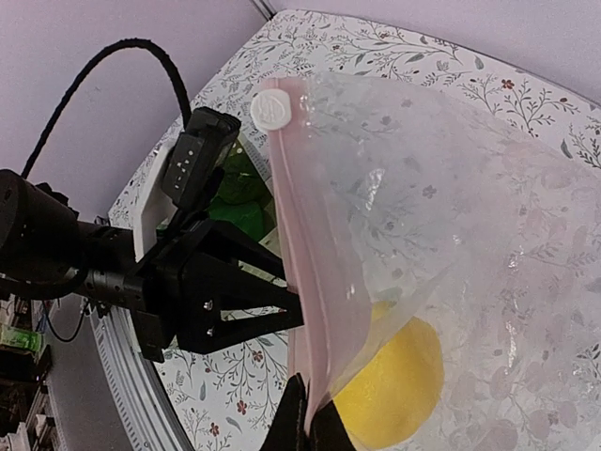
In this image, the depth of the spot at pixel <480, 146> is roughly thirty-three centimetres.
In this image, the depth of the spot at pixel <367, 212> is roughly thirty-seven centimetres.
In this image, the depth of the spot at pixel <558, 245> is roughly twenty-five centimetres.
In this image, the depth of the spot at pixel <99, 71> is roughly fifty-eight centimetres.
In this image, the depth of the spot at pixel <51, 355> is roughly sixty-nine centimetres.
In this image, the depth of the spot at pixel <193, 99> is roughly seventy-two centimetres.
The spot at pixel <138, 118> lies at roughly seventy-one centimetres from the camera.
